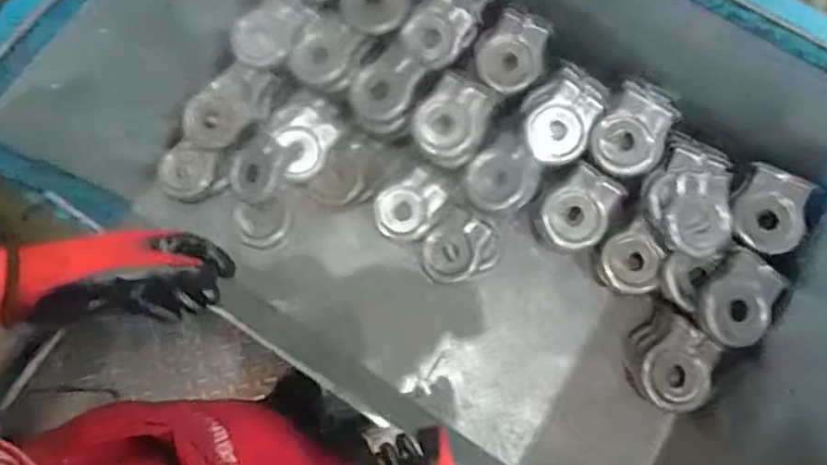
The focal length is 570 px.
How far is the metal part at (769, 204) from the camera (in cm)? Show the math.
Opposite edges: (786, 172), (755, 252)
Physical span ~ 12.5 cm
Apparent span = sqrt((786 - 755)**2 + (252 - 172)**2) = 86 px
Depth = focal length * physical span / apparent span = 570 * 12.5 / 86 = 82.8 cm
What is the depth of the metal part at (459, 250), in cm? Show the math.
Opposite edges: (419, 250), (498, 250)
Physical span ~ 12.7 cm
Apparent span = 498 - 419 = 79 px
Depth = focal length * physical span / apparent span = 570 * 12.7 / 79 = 91.6 cm
